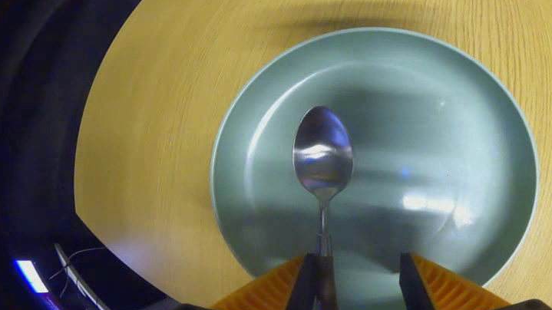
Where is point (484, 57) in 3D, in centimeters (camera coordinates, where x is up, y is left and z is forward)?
(8.8, -14.3, 12.4)

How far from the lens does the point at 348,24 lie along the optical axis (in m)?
0.172

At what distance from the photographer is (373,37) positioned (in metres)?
0.133

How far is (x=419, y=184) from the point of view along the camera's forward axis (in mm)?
130

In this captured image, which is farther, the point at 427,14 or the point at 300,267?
the point at 427,14

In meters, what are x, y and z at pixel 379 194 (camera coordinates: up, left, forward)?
(-0.028, -0.061, 0.139)

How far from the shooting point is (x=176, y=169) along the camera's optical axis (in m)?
0.214

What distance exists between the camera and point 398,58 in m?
0.136

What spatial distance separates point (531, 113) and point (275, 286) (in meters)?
0.205

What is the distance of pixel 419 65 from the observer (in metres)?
0.131

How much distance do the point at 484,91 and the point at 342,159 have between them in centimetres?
10.2

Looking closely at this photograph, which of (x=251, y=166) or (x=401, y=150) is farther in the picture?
(x=251, y=166)

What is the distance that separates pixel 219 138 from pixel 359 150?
0.088 metres

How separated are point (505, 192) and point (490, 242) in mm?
37

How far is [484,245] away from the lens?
10.4cm

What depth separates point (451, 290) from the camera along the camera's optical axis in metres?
0.074

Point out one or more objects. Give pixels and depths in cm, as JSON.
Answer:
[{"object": "wooden table", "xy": [170, 67], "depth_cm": 24.6}, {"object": "plate", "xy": [475, 75], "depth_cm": 10.7}, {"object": "spoon", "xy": [322, 159], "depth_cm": 14.7}]
